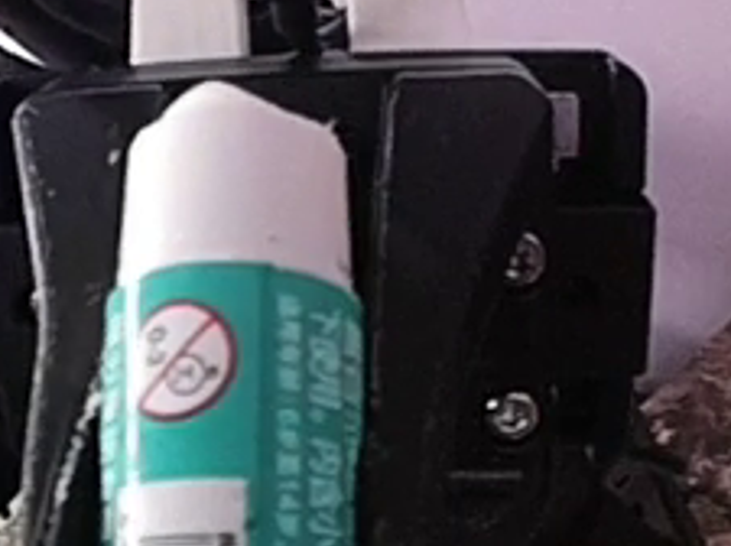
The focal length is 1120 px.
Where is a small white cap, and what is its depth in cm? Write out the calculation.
Location: (232, 173)
Endpoints: (126, 180), (344, 187)
Apparent size = √((344 − 126)² + (187 − 180)²) = 218 px
True size ≈ 1.9 cm
Depth = focal length × true size ÷ apparent size = 1120 × 1.9 ÷ 218 = 9.8 cm
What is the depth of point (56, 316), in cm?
11.0
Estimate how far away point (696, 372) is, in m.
0.628
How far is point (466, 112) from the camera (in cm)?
12.4
